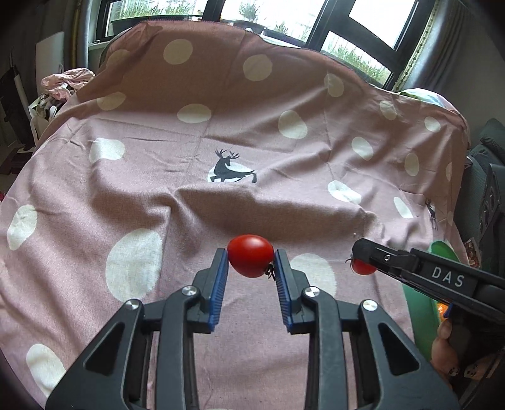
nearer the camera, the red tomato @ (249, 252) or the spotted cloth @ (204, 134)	the red tomato
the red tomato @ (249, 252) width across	2.9 centimeters
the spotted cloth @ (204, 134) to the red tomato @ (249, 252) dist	24.9 centimeters
